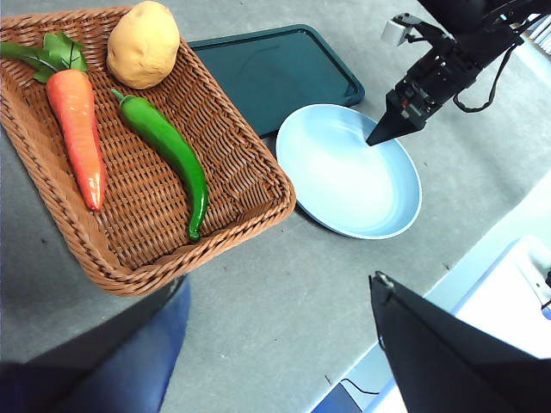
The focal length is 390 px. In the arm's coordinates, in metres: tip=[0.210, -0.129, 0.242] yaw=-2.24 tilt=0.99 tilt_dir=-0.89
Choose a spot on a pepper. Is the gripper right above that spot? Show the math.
Pepper: pixel (168, 146)
Going straight down, the gripper lands at: (192, 395)
Offset right in the picture ≈ -0.056 m
Offset up in the picture ≈ 0.208 m
Picture right, in the arm's axes = (cos(yaw), sin(yaw)) = (cos(-2.24), sin(-2.24)) = (-0.620, -0.784)
Picture up, in the arm's axes = (-sin(yaw), cos(yaw)) = (0.784, -0.620)
Move = offset right × picture right + offset up × picture up = -0.056 × (-0.620, -0.784) + 0.208 × (0.784, -0.620) = (0.198, -0.085) m
Target = tip + move = (0.210, -0.129) + (0.198, -0.085) = (0.408, -0.214) m
Length of the move = √(0.198² + (-0.085)²) = 0.215 m
Lined up (within 0.02 m)? 0.215 ≥ 0.02, so no
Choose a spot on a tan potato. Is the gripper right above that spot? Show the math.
Tan potato: pixel (144, 44)
Going straight down, the gripper lands at: (192, 395)
Offset right in the picture ≈ -0.095 m
Offset up in the picture ≈ 0.291 m
Picture right, in the arm's axes = (cos(yaw), sin(yaw)) = (cos(-2.24), sin(-2.24)) = (-0.620, -0.784)
Picture up, in the arm's axes = (-sin(yaw), cos(yaw)) = (0.784, -0.620)
Move = offset right × picture right + offset up × picture up = -0.095 × (-0.620, -0.784) + 0.291 × (0.784, -0.620) = (0.287, -0.106) m
Target = tip + move = (0.210, -0.129) + (0.287, -0.106) = (0.497, -0.235) m
Length of the move = √(0.287² + (-0.106)²) = 0.306 m
Lined up (within 0.02 m)? 0.306 ≥ 0.02, so no
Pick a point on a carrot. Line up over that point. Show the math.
Carrot: pixel (76, 129)
Going straight down, the gripper lands at: (192, 395)
Offset right in the picture ≈ -0.135 m
Offset up in the picture ≈ 0.199 m
Picture right, in the arm's axes = (cos(yaw), sin(yaw)) = (cos(-2.24), sin(-2.24)) = (-0.620, -0.784)
Picture up, in the arm's axes = (-sin(yaw), cos(yaw)) = (0.784, -0.620)
Move = offset right × picture right + offset up × picture up = -0.135 × (-0.620, -0.784) + 0.199 × (0.784, -0.620) = (0.240, -0.018) m
Target = tip + move = (0.210, -0.129) + (0.240, -0.018) = (0.450, -0.147) m
Length of the move = √(0.240² + (-0.018)²) = 0.241 m
Already lined up (within 0.02 m)? 0.241 ≥ 0.02, so no
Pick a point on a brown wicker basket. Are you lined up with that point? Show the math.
Brown wicker basket: pixel (250, 202)
Going straight down, the gripper lands at: (192, 395)
Offset right in the picture ≈ 0.031 m
Offset up in the picture ≈ 0.171 m
Picture right, in the arm's axes = (cos(yaw), sin(yaw)) = (cos(-2.24), sin(-2.24)) = (-0.620, -0.784)
Picture up, in the arm's axes = (-sin(yaw), cos(yaw)) = (0.784, -0.620)
Move = offset right × picture right + offset up × picture up = 0.031 × (-0.620, -0.784) + 0.171 × (0.784, -0.620) = (0.115, -0.130) m
Target = tip + move = (0.210, -0.129) + (0.115, -0.130) = (0.325, -0.259) m
Length of the move = √(0.115² + (-0.130)²) = 0.174 m
Lined up (within 0.02 m)? 0.174 ≥ 0.02, so no
